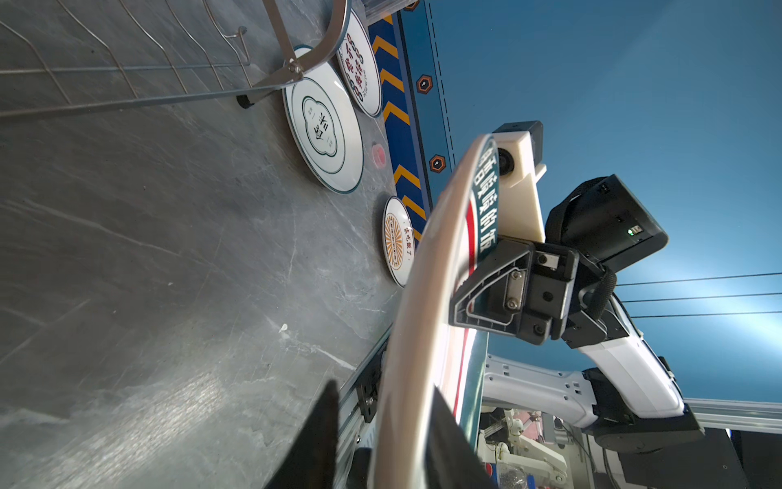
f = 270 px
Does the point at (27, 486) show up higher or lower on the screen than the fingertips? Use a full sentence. The point at (27, 486) is lower in the picture.
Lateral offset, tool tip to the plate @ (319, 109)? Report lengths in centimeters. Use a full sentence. The lateral move that lines the hand up with the plate @ (319, 109) is 9.1 cm left.
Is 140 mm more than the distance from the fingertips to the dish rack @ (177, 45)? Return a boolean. False
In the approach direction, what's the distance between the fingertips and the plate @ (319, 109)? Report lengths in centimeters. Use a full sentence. Measured along the approach axis, the fingertips are short of the plate @ (319, 109) by 40.5 cm.
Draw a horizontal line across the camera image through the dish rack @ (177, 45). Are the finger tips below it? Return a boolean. True.
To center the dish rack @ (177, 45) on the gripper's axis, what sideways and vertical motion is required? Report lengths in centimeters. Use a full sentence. To center the dish rack @ (177, 45) on the tool axis, the gripper moves 17.5 cm left and 12.3 cm up.
